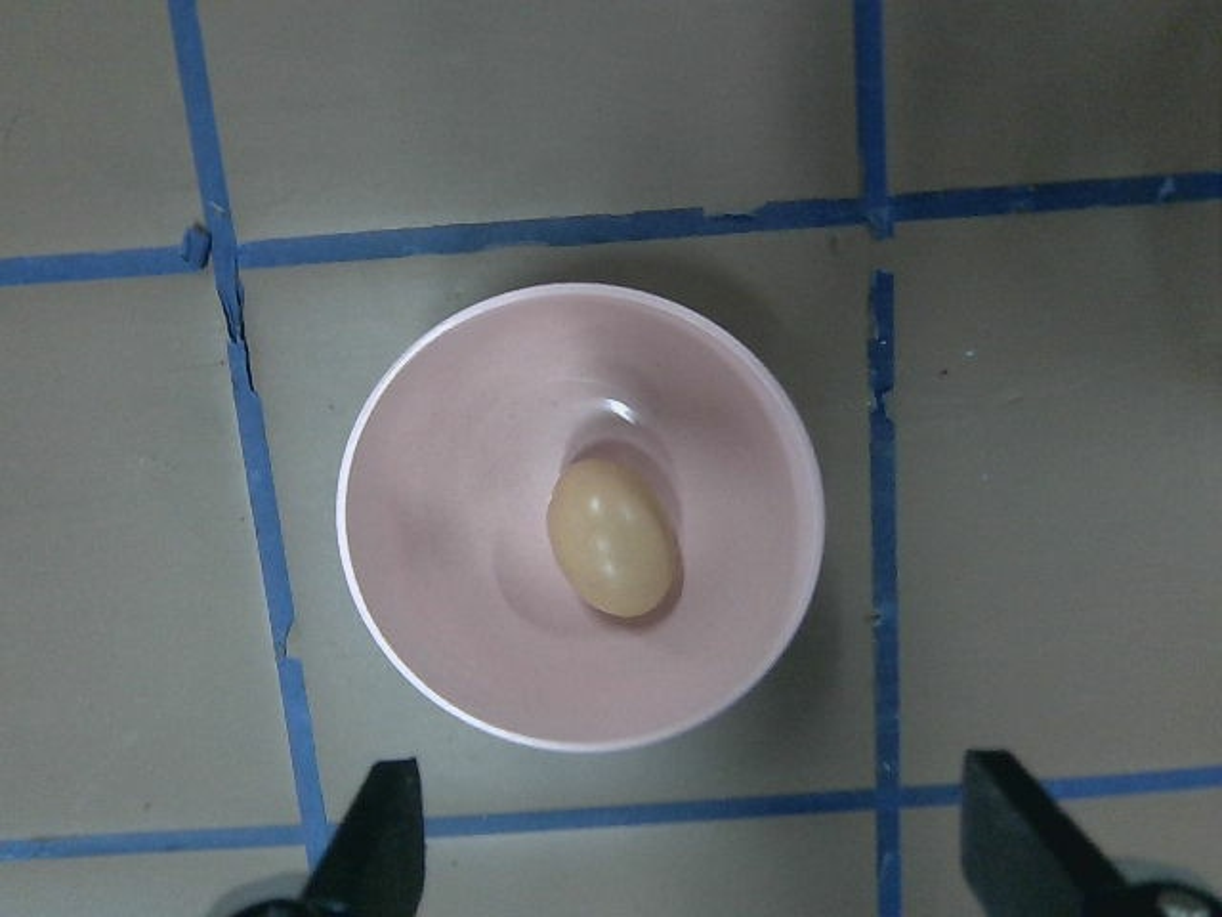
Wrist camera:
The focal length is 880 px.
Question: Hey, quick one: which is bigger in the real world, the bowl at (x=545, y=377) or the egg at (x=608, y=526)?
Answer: the bowl

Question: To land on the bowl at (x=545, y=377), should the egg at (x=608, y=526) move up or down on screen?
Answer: up

